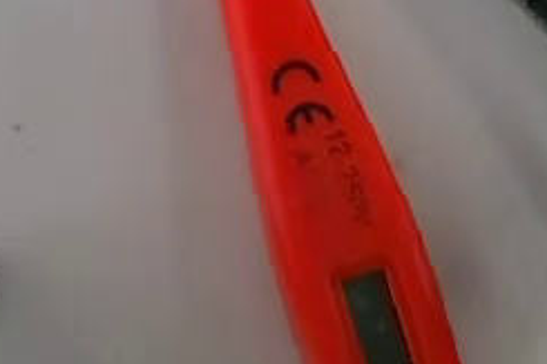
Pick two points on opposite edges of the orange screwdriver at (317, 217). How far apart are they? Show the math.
Physical size ≈ 1.5 cm
Endpoints: (267, 233), (401, 191)
Apparent size = √((401 − 267)² + (233 − 191)²) = 140 px
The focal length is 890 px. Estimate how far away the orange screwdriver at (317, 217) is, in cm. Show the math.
Depth = focal length × physical size / apparent size = 890 × 1.5 / 140 = 9.5 cm
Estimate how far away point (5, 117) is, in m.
0.103
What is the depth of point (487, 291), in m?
0.108
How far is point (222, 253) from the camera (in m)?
0.105
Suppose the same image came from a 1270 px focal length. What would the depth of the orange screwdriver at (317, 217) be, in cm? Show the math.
Depth = focal length × physical size / apparent size = 1270 × 1.5 / 140 = 13.6 cm
